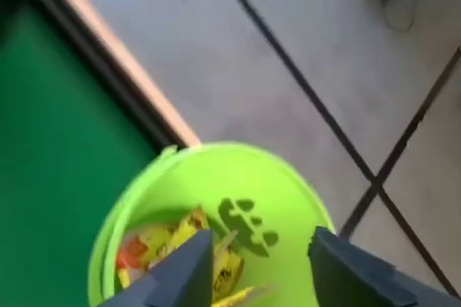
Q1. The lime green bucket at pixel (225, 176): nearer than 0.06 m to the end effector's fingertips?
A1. nope

